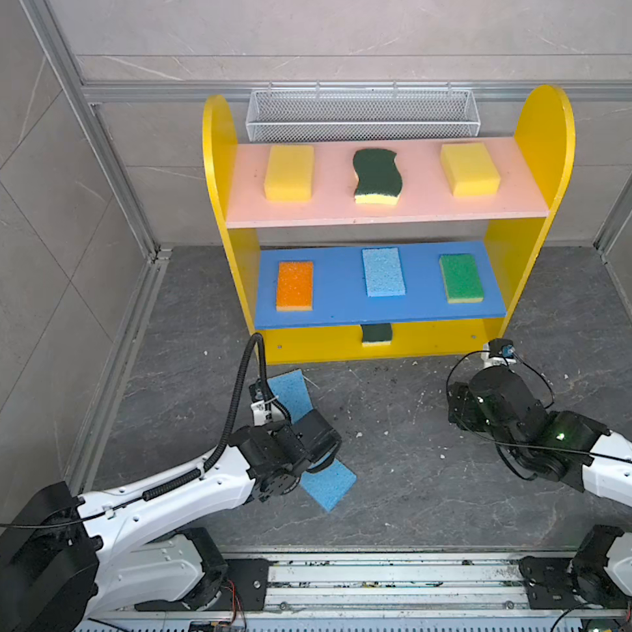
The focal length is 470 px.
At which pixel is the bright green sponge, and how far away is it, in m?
(462, 282), 0.944 m
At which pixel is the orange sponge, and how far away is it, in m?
(295, 280), 0.947 m
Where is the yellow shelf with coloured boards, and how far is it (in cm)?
(379, 248), 100.7 cm
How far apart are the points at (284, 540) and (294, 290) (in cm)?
44.0
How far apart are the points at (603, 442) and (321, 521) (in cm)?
48.8
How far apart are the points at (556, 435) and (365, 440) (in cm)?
41.3
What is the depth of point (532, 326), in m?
1.077
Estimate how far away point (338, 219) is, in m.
0.703
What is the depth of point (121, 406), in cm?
95.6
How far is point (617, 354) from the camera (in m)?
1.032
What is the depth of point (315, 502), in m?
0.828
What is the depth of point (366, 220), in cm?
71.0
